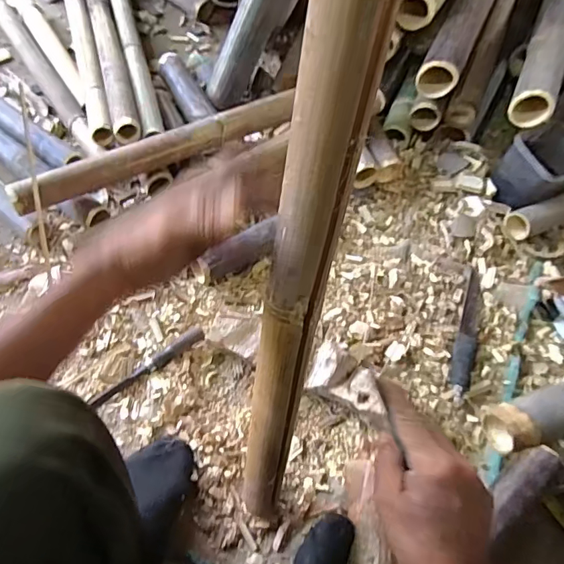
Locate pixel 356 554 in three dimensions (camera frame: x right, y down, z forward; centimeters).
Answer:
(9.2, 36.3, 61.7)

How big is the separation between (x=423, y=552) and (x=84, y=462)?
0.265 meters

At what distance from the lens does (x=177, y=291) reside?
0.804 meters

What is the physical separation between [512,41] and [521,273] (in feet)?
1.763

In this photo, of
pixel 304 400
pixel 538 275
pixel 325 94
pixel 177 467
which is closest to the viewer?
pixel 325 94

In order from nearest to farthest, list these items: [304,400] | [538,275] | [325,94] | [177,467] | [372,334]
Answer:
[325,94] < [177,467] < [304,400] < [372,334] < [538,275]

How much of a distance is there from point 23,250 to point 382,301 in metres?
0.653

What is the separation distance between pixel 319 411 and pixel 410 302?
0.264 m

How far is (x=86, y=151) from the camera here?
880 mm

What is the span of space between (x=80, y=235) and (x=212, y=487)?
0.521 meters

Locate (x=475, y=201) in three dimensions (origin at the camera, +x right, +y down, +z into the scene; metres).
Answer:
(0.348, -0.141, 1.007)

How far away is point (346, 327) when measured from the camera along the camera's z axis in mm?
834

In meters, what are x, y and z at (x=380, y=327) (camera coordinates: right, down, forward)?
(0.155, 0.085, 0.845)

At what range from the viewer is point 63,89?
0.940m

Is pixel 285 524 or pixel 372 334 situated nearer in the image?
pixel 285 524

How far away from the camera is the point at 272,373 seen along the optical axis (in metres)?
0.483

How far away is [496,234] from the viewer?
981 millimetres

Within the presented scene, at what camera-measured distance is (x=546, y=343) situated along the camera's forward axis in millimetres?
902

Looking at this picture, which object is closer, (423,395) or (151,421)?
(151,421)

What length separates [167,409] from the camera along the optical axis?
2.272 ft

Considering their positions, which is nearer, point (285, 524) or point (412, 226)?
point (285, 524)

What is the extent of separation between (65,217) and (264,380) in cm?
57.4

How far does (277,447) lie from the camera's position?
54.7 centimetres
